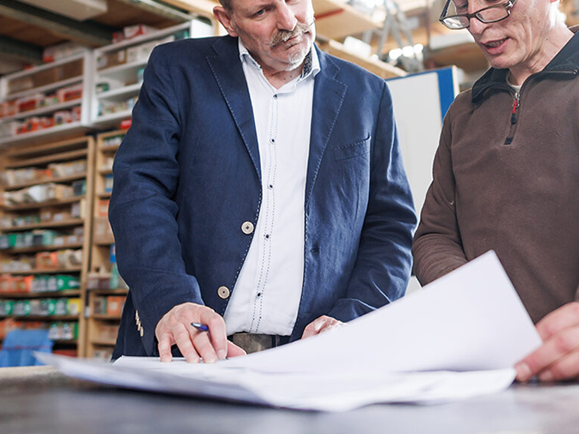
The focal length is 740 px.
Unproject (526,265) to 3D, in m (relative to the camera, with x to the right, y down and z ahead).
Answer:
(0.36, 0.07, 1.10)

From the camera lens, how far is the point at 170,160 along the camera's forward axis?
1.48 m

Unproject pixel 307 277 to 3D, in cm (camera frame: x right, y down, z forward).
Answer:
(4, 12, 147)

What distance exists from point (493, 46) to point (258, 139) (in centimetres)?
54

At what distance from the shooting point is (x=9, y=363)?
4.42 metres

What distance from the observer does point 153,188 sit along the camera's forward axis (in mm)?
1436

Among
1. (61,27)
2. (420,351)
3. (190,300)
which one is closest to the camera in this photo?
(420,351)

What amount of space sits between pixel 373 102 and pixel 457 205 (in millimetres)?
466

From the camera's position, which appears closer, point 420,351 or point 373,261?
point 420,351

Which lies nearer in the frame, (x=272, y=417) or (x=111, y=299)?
(x=272, y=417)

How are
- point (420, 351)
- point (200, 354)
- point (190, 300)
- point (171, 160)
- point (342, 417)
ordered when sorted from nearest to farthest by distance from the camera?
point (342, 417) < point (420, 351) < point (200, 354) < point (190, 300) < point (171, 160)

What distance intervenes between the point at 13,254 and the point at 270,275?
4.23 meters

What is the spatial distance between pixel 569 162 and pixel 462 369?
497 mm

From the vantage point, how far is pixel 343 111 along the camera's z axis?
1591mm

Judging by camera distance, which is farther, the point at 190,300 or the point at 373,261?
the point at 373,261

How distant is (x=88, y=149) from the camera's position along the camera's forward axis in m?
4.64

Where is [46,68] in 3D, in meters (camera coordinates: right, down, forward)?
(-1.59, -0.99, 5.01)

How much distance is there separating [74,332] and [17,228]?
97 cm

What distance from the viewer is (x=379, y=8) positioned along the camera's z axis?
5.66 metres

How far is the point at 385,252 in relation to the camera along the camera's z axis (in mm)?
1551

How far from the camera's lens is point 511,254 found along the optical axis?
1.12 meters

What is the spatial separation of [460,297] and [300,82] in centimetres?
106

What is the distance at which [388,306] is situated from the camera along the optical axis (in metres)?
0.66
